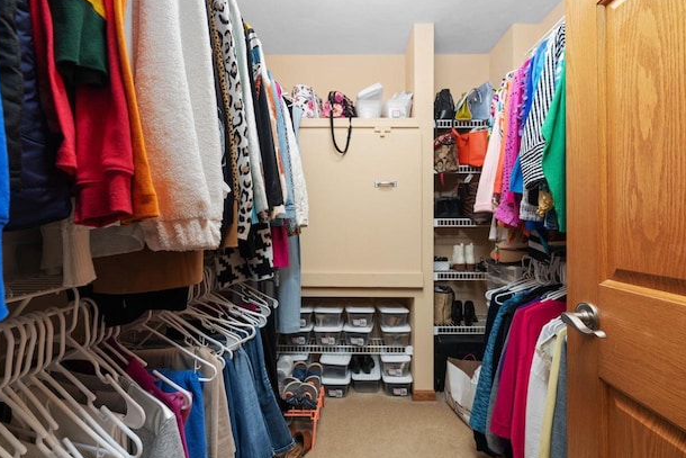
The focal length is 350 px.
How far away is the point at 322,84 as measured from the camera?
8.53ft

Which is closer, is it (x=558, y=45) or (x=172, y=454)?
(x=172, y=454)

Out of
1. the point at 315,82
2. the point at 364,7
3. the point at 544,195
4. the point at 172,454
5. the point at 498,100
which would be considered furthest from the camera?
the point at 315,82

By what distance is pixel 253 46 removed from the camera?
1184 mm

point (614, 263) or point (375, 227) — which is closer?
point (614, 263)

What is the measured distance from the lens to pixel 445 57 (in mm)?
2561

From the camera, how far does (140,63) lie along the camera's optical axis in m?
0.54

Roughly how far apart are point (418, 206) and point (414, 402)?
1.19m

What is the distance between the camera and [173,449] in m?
0.69

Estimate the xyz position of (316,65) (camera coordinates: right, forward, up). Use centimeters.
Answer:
(-19, 259, 120)

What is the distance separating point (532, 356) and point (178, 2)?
57.3 inches

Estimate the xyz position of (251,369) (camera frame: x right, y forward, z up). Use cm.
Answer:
(-32, 123, -50)

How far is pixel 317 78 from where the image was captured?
8.52ft

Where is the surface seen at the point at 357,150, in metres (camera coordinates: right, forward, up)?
(0.09, 2.10, 0.47)

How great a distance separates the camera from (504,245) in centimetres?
167

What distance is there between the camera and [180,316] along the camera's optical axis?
3.84 feet

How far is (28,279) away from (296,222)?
0.87 m

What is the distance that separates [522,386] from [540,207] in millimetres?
663

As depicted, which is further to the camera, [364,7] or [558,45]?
[364,7]

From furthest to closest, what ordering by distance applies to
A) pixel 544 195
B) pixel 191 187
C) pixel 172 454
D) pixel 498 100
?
1. pixel 498 100
2. pixel 544 195
3. pixel 172 454
4. pixel 191 187

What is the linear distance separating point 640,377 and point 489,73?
8.01 ft

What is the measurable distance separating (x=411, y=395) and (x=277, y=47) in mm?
2509

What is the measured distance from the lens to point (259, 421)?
113cm
